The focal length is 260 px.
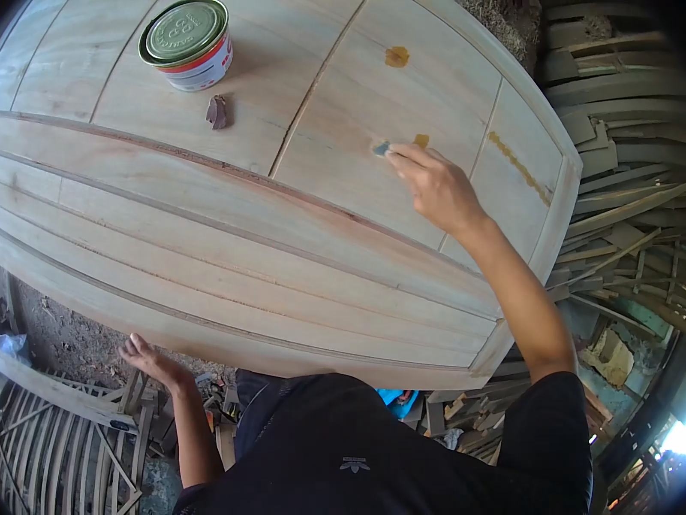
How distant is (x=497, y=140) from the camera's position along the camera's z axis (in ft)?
1.477

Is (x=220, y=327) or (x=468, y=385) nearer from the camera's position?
(x=220, y=327)

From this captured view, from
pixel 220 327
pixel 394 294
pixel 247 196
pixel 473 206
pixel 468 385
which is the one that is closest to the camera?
pixel 473 206

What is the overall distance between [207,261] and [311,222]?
17.3 cm

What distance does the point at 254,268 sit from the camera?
0.396 metres

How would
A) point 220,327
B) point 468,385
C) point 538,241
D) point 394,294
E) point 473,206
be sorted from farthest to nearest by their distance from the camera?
point 468,385 → point 538,241 → point 394,294 → point 220,327 → point 473,206

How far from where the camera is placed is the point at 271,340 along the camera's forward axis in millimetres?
446

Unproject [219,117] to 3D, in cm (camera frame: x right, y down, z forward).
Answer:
(-16.8, -19.5, 29.7)

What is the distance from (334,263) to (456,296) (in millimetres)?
300

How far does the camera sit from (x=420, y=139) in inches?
15.59

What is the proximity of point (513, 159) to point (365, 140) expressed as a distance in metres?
0.365

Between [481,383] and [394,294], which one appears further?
[481,383]

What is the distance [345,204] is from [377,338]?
0.274m

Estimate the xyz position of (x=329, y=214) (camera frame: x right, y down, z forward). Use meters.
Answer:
(-0.021, -0.065, 0.402)

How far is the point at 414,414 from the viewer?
1.810 m

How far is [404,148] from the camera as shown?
34.0 centimetres

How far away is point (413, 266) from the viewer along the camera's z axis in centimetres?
48.3

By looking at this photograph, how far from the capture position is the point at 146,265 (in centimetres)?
33.7

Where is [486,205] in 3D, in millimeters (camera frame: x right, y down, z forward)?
(301, -109, 486)

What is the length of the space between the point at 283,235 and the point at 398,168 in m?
0.193

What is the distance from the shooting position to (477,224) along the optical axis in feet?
1.001

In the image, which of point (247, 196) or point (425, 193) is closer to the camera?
point (425, 193)

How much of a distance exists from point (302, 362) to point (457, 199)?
0.396m
